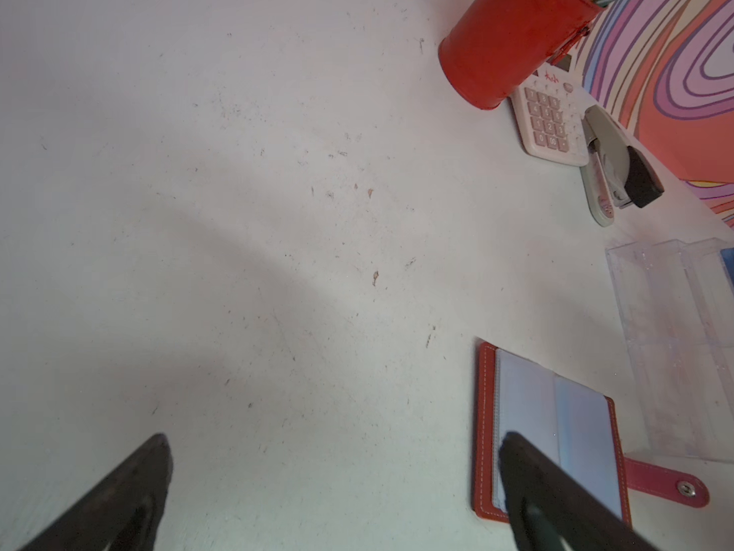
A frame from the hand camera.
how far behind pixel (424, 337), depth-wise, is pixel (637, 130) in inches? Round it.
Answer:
15 inches farther.
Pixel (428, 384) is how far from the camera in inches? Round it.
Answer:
It's roughly 9 inches from the lens.
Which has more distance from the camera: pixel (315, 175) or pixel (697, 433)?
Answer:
Pixel (697, 433) lies farther out.
